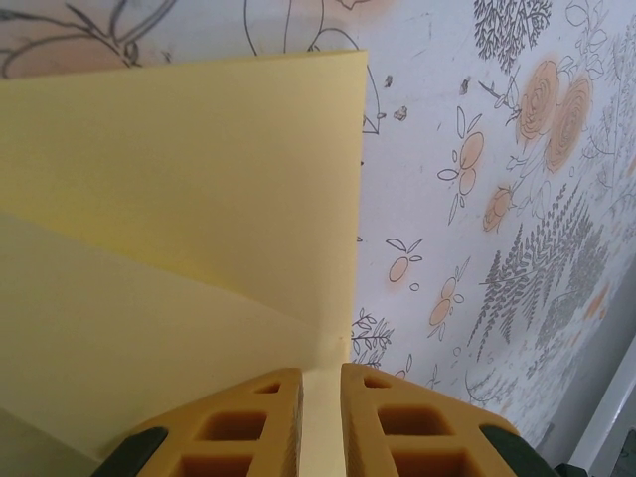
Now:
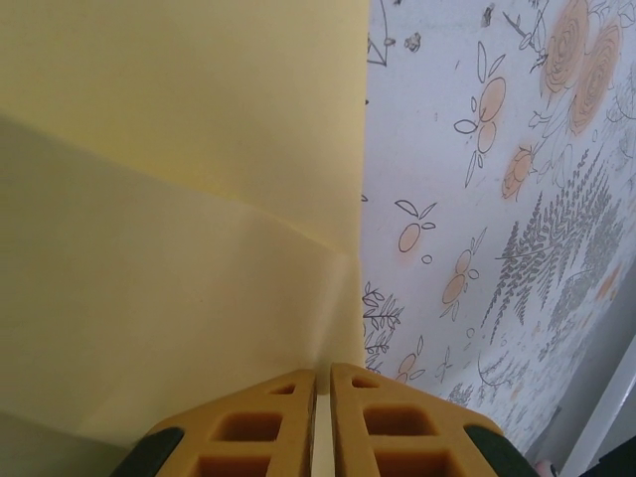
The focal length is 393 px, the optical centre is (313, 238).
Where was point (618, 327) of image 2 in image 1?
[609, 345]
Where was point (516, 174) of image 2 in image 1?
[496, 210]
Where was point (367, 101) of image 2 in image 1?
[362, 163]
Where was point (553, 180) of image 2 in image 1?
[532, 212]
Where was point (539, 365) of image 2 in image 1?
[527, 382]
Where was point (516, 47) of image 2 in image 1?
[491, 106]
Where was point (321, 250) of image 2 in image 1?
[322, 284]
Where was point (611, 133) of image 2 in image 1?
[588, 168]
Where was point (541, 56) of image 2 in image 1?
[515, 111]
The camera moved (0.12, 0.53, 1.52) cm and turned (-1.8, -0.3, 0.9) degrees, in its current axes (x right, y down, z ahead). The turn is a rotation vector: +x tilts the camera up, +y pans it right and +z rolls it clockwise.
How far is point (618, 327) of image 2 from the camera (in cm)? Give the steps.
In image 1: (609, 345)
Lens distortion: small
With the camera's turn undone = (609, 345) rotated by (1.8, 0.3, -0.9) degrees = (611, 328)
Shift in x = 611 - 618 = -7 px, too small to triangulate
Depth by eye ≈ 57.7 cm
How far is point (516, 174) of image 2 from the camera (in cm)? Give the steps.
In image 1: (496, 210)
Lens distortion: small
With the camera's turn undone = (496, 210) rotated by (1.8, 0.3, -0.9) degrees = (498, 195)
Shift in y = 195 - 174 = 21 px
Pixels from centre = 195 - 238 = -43 px
Depth = (focal length × move down - pixels from centre × move ahead) / shift = (393 × 0.53 - (-43) × 1.52) / 21 = (208.29 - (-65.36)) / 21 = 273.65 / 21 = 13.0 cm
